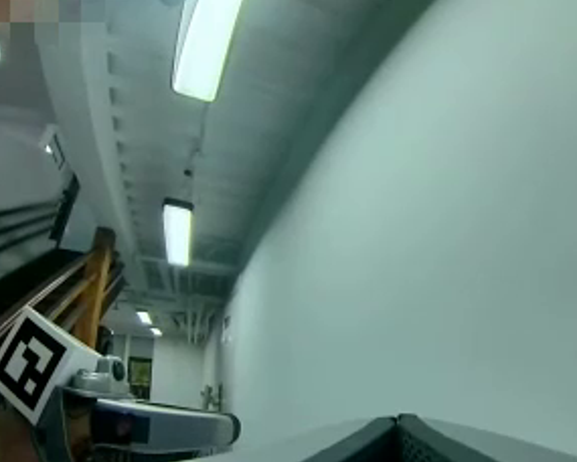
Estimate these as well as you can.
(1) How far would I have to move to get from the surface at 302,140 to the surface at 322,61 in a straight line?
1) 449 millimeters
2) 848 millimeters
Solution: 1) 449 millimeters
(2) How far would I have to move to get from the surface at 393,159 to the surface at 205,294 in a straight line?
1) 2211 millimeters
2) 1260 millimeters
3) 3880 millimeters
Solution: 3) 3880 millimeters
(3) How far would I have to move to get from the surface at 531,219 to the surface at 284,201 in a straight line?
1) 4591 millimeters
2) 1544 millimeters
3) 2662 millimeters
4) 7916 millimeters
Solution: 2) 1544 millimeters
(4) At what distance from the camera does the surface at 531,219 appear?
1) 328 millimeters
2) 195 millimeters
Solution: 1) 328 millimeters
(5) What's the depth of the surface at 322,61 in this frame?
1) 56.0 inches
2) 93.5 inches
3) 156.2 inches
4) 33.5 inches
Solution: 1) 56.0 inches
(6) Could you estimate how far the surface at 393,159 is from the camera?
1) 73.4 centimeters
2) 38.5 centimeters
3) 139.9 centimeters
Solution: 1) 73.4 centimeters
